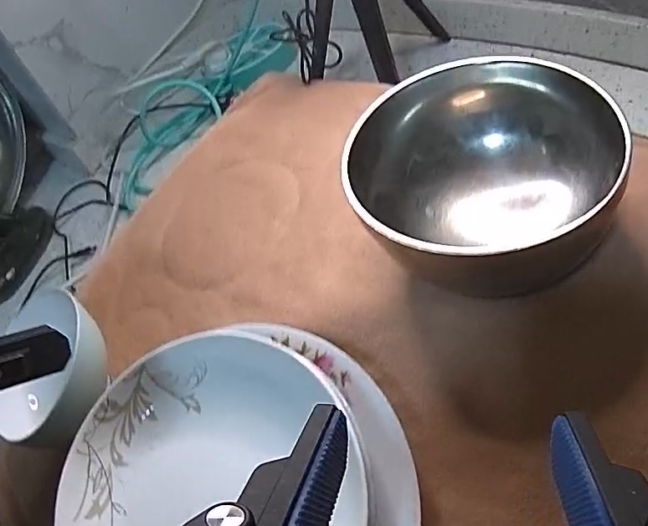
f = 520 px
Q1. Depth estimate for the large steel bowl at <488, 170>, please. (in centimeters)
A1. 27.8 cm

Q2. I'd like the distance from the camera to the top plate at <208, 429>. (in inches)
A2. 10.3 in

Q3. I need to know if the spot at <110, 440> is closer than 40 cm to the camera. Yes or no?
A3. yes

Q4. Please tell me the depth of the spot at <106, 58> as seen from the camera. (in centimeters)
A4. 57.9 cm

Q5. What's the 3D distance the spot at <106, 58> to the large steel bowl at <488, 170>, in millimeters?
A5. 522 mm

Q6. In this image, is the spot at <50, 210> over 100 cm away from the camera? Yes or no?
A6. no

